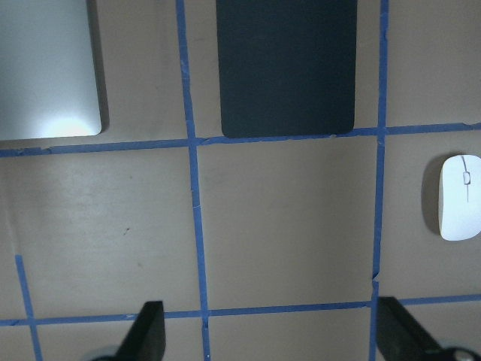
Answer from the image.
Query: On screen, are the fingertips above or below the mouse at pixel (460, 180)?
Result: In the camera image, the fingertips are below the mouse at pixel (460, 180).
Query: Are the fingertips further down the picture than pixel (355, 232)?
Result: Yes.
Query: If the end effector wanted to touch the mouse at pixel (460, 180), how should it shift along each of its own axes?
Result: It's 0.256 meters to the right, 0.027 meters up and 0.275 meters forward in the gripper's frame.
